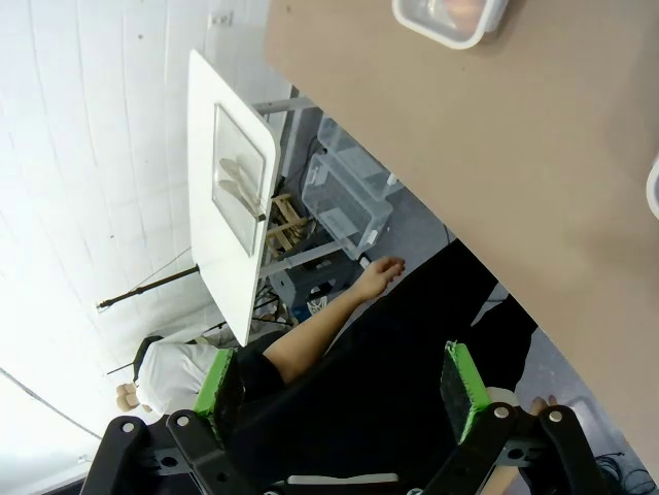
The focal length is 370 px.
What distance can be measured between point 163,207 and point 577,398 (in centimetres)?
257.8

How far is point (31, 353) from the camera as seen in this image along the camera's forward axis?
2.208m

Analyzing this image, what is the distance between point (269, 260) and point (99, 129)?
164.7 cm

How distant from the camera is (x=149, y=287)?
6.581ft

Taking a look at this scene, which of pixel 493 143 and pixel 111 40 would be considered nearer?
pixel 493 143

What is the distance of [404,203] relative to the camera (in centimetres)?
192.0

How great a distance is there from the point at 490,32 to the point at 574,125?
148mm

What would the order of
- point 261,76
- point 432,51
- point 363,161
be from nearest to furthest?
1. point 432,51
2. point 363,161
3. point 261,76

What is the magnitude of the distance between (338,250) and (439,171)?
1.910 meters

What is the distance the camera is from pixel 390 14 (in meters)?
0.466

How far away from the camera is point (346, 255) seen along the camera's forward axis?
2.397 meters

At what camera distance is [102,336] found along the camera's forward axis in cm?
269.9

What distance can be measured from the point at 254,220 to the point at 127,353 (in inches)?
113.29

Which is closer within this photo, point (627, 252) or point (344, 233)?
point (627, 252)

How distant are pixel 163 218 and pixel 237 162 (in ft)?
4.992

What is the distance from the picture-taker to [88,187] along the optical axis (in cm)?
176.2

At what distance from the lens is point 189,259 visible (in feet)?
9.172

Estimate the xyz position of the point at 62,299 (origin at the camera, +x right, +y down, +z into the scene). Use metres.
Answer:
(-1.867, 0.348, 2.138)

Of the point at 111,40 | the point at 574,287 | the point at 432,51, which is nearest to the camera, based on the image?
the point at 574,287

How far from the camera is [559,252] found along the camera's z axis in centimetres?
40.0

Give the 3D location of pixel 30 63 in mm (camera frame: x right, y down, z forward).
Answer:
(-1280, -799, 1077)

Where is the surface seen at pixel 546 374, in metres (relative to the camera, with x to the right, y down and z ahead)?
(1.003, 0.574, 1.451)

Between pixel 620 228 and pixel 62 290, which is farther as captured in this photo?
pixel 62 290
